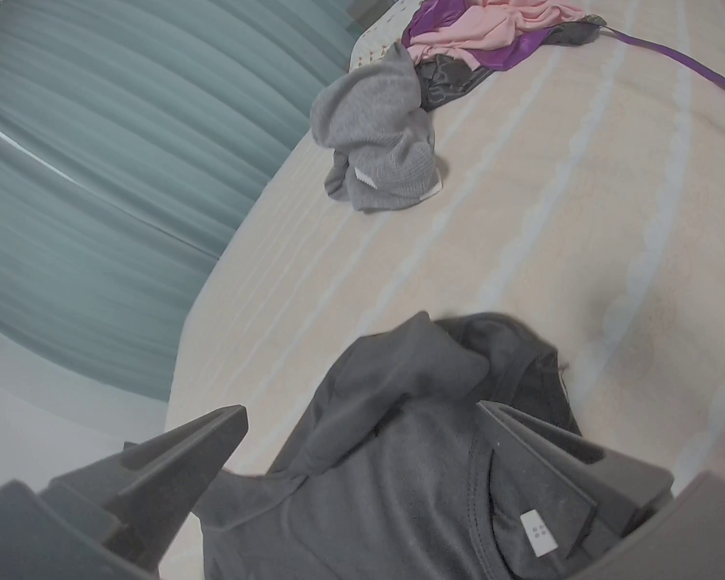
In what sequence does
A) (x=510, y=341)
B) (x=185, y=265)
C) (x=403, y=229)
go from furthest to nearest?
1. (x=185, y=265)
2. (x=403, y=229)
3. (x=510, y=341)

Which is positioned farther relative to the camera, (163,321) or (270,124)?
(163,321)

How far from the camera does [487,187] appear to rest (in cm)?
18.8

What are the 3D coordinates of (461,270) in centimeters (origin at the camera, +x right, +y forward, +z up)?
(7.3, 17.7, 1.4)

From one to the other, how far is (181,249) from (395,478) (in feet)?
5.425

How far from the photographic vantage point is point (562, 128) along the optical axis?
5.97 inches

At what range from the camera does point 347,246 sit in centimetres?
29.9

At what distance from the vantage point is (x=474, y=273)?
6.62 inches

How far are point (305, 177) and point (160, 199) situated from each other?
1.119m

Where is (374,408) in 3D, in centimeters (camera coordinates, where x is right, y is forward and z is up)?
(0.8, 15.4, -7.7)

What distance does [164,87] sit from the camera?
2.617 ft

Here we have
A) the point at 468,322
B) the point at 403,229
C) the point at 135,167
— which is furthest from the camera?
the point at 135,167

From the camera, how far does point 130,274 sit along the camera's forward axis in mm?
1219

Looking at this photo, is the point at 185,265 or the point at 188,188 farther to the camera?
the point at 185,265

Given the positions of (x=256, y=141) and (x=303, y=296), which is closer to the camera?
(x=303, y=296)

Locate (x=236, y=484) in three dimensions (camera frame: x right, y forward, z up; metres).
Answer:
(-0.155, 0.243, -0.245)

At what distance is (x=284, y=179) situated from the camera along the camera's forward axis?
0.784 meters

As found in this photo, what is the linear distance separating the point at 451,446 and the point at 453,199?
19.3 centimetres

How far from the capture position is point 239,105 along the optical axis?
101.8cm

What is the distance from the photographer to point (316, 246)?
14.18 inches

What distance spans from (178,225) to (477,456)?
1638mm

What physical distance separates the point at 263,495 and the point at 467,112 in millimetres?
488

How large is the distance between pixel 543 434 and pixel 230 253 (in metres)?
1.068
